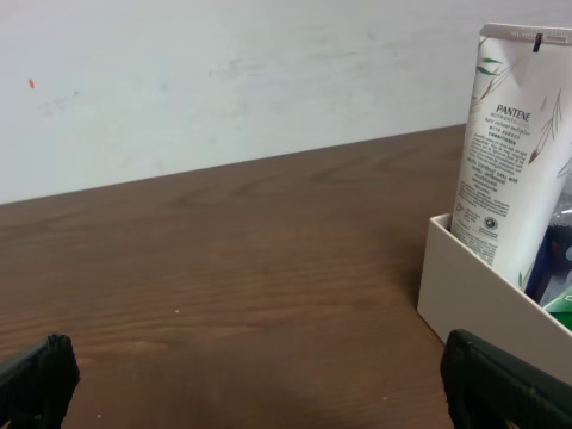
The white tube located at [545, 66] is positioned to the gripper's right.
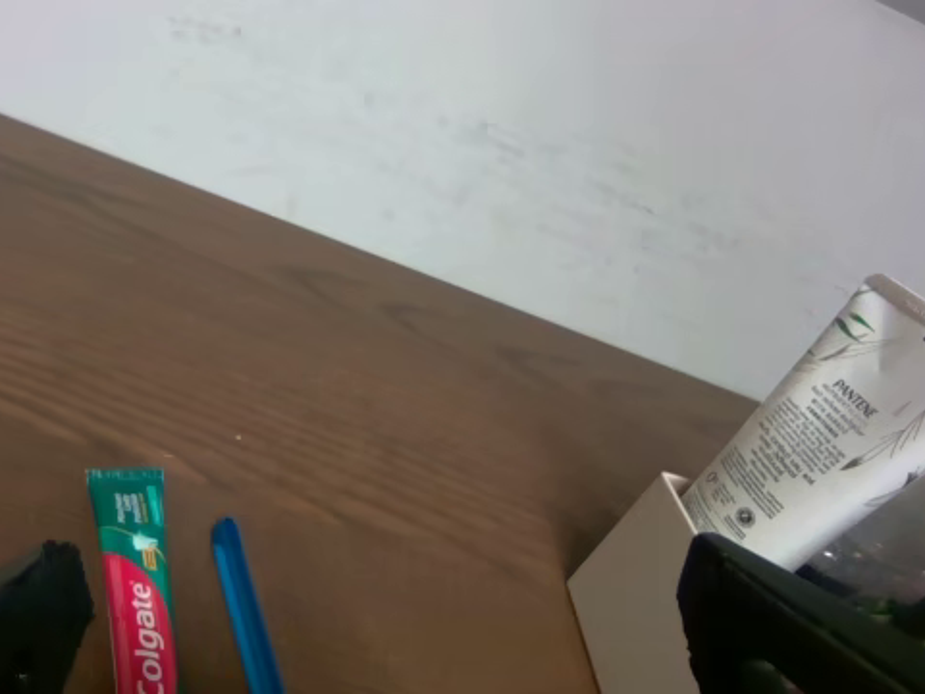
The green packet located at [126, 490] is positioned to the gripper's left.
